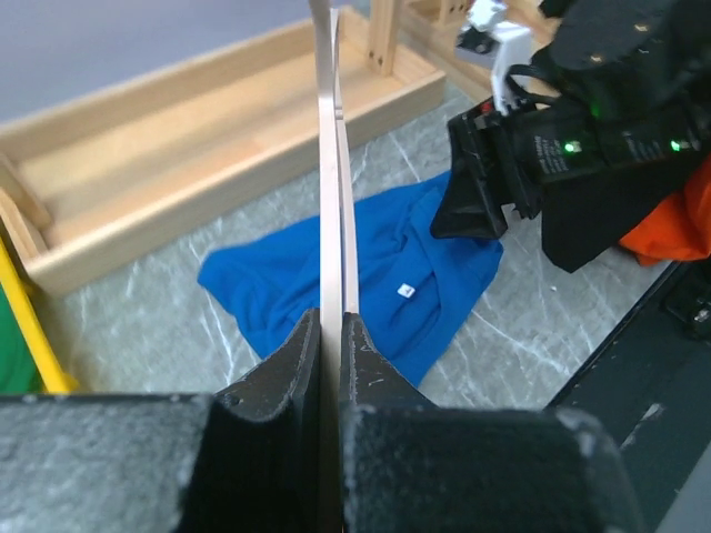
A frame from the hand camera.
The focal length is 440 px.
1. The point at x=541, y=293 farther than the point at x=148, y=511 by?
45.8 cm
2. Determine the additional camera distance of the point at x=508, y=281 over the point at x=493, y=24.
18.9 cm
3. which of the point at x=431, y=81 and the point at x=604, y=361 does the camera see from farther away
the point at x=431, y=81
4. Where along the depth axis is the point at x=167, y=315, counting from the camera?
45.0 cm
